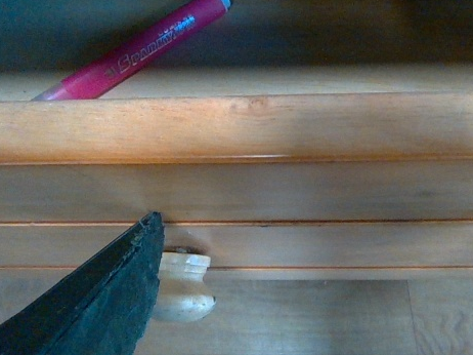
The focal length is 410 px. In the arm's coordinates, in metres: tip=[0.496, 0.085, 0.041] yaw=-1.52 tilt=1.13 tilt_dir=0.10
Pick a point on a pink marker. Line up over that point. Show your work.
Pink marker: at (132, 54)
Where the gripper would land: (321, 220)
Gap right in the picture ≈ -0.096 m
Gap up in the picture ≈ 0.116 m
Picture right, in the arm's axes = (cos(yaw), sin(yaw)) = (cos(-1.52), sin(-1.52)) = (0.051, -0.999)
Picture up, in the arm's axes = (-sin(yaw), cos(yaw)) = (0.999, 0.051)
Move = gap right × picture right + gap up × picture up = -0.096 × (0.051, -0.999) + 0.116 × (0.999, 0.051) = (0.111, 0.102) m
Target = tip + move = (0.496, 0.085) + (0.111, 0.102) = (0.607, 0.187) m
Distance to move = √(0.111² + 0.102²) = 0.151 m
Lined up to begin with (within 0.02 m)? 0.151 ≥ 0.02, so no
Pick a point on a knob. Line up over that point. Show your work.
Knob: at (185, 286)
Where the gripper would land: (321, 220)
Gap right in the picture ≈ -0.037 m
Gap up in the picture ≈ -0.011 m
Picture right, in the arm's axes = (cos(yaw), sin(yaw)) = (cos(-1.52), sin(-1.52)) = (0.051, -0.999)
Picture up, in the arm's axes = (-sin(yaw), cos(yaw)) = (0.999, 0.051)
Move = gap right × picture right + gap up × picture up = -0.037 × (0.051, -0.999) + (-0.011) × (0.999, 0.051) = (-0.013, 0.036) m
Target = tip + move = (0.496, 0.085) + (-0.013, 0.036) = (0.483, 0.121) m
Distance to move = √((-0.013)² + 0.036²) = 0.038 m
Lined up to begin with (within 0.02 m)? 0.038 ≥ 0.02, so no
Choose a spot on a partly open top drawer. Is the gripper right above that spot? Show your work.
Partly open top drawer: at (269, 130)
Where the gripper would land: (321, 220)
Gap right in the picture ≈ -0.008 m
Gap up in the picture ≈ 0.004 m
Picture right, in the arm's axes = (cos(yaw), sin(yaw)) = (cos(-1.52), sin(-1.52)) = (0.051, -0.999)
Picture up, in the arm's axes = (-sin(yaw), cos(yaw)) = (0.999, 0.051)
Move = gap right × picture right + gap up × picture up = -0.008 × (0.051, -0.999) + 0.004 × (0.999, 0.051) = (0.004, 0.008) m
Target = tip + move = (0.496, 0.085) + (0.004, 0.008) = (0.500, 0.093) m
Distance to move = √(0.004² + 0.008²) = 0.009 m
Lined up (within 0.02 m)? 0.009 < 0.02, so yes
